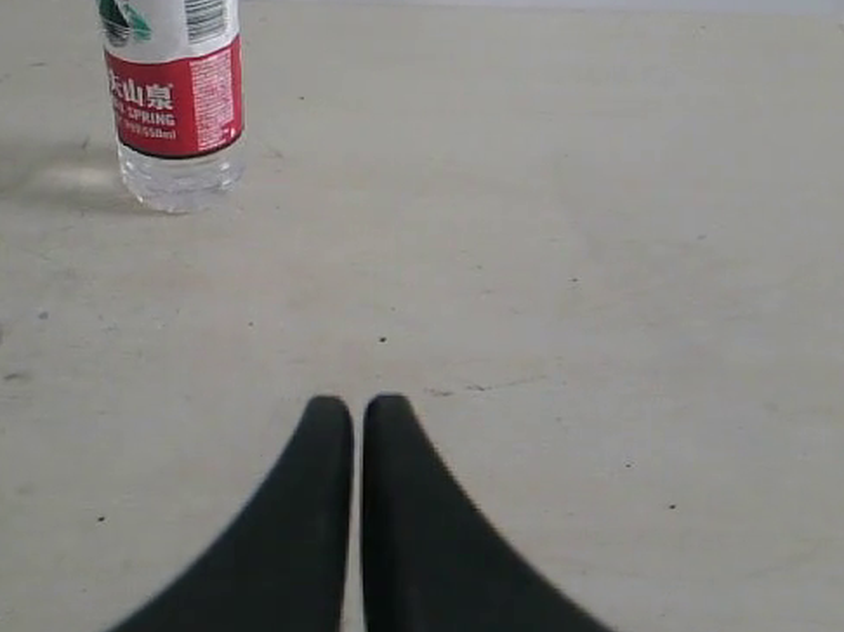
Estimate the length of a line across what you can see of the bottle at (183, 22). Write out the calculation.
Physical size: about 6.1 cm
Edges: (102, 32), (236, 17)
Apparent size = sqrt((236 - 102)^2 + (32 - 17)^2) = 135 px
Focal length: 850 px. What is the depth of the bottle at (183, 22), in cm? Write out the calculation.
Distance = focal length * physical size / apparent size = 850 * 6.1 / 135 = 38.4 cm
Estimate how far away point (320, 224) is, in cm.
43.6
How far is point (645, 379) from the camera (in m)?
0.36
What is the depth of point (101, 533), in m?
0.29
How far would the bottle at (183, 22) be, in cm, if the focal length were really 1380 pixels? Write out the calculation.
Distance = focal length * physical size / apparent size = 1380 * 6.1 / 135 = 62.4 cm
